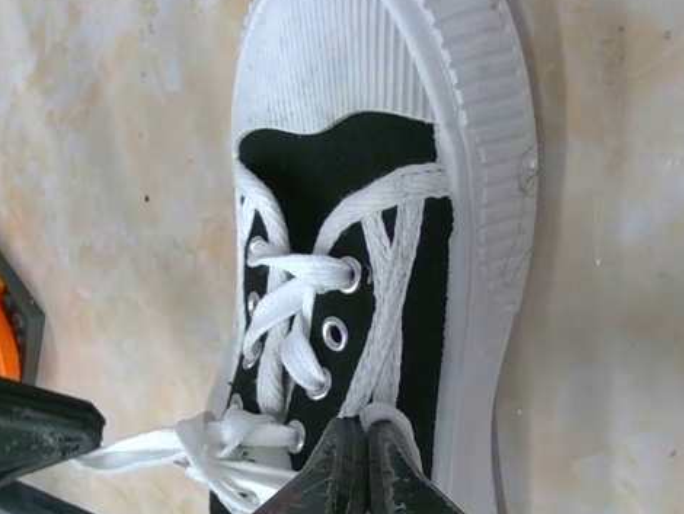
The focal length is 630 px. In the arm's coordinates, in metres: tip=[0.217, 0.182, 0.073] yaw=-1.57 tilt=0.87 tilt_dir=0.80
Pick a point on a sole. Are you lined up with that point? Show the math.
Sole: pixel (457, 26)
Where the gripper would land if lowered vertically: (499, 363)
Error right in the picture: about 0.006 m, ignoring height (the point only appears left of the landing spot because of the viewpoint)
Error up in the picture: about 0.089 m
Picture right, in the arm's axes = (cos(yaw), sin(yaw)) = (cos(-1.57), sin(-1.57)) = (0.001, -1.000)
Picture up, in the arm's axes = (-sin(yaw), cos(yaw)) = (1.000, 0.001)
Move = error right * picture right + error up * picture up = 0.006 * (0.001, -1.000) + 0.089 * (1.000, 0.001) = (0.089, -0.006) m
Goal = tip + move = (0.217, 0.182) + (0.089, -0.006) = (0.306, 0.176) m
Distance to move = sqrt(0.089^2 + (-0.006)^2) = 0.089 m
Lined up (within 0.02 m)? 0.089 >= 0.02, so no
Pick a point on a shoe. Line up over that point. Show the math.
Shoe: pixel (384, 136)
Where the gripper would land if lowered vertically: (499, 363)
Error right in the picture: about -0.010 m
Error up in the picture: about 0.066 m
Picture right, in the arm's axes = (cos(yaw), sin(yaw)) = (cos(-1.57), sin(-1.57)) = (0.001, -1.000)
Picture up, in the arm's axes = (-sin(yaw), cos(yaw)) = (1.000, 0.001)
Move = error right * picture right + error up * picture up = -0.010 * (0.001, -1.000) + 0.066 * (1.000, 0.001) = (0.066, 0.010) m
Goal = tip + move = (0.217, 0.182) + (0.066, 0.010) = (0.283, 0.192) m
Distance to move = sqrt(0.066^2 + 0.010^2) = 0.067 m
Lined up before moving (within 0.02 m)? 0.067 >= 0.02, so no
